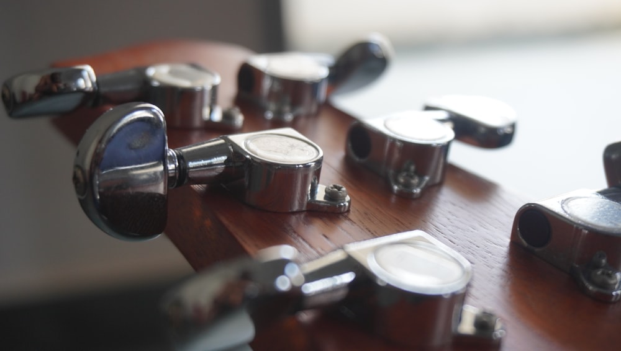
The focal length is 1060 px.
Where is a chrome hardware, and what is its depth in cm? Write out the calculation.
Position in the image: (155, 168)
Opposite edges: (75, 170), (349, 198)
Span in pixels = √((349 - 75)² + (198 - 170)²) = 275 px
True span ≈ 4.3 cm
Distance from the camera = focal length · true span / span in pixels = 1060 · 4.3 / 275 = 16.6 cm
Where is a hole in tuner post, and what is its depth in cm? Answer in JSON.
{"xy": [534, 229], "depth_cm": 16.9}
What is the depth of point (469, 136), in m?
0.20
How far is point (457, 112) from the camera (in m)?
0.21
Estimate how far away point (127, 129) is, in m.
0.16
